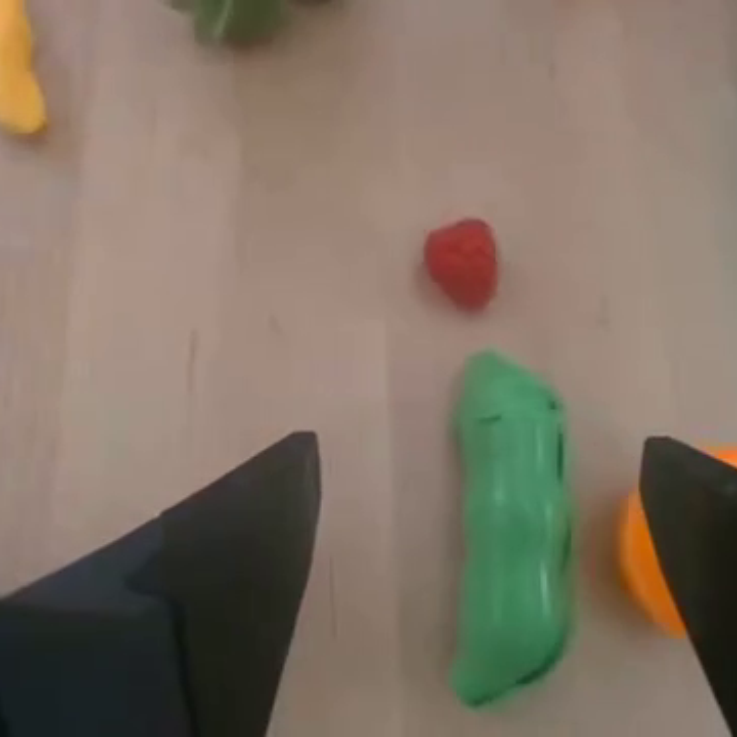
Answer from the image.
How far forward is the green pod seen at (x=516, y=592), measured from the fingertips along where the gripper points? Give it in m. A rough figure will do. Reply in plain English.

Estimated 0.04 m.

how much do i slide the jaws over and up or down so they're lined up on the green pod seen at (x=516, y=592)
Give it in m. A rough figure will do. Reply in plain English.

Shift it 0.01 m right and 0.05 m down.

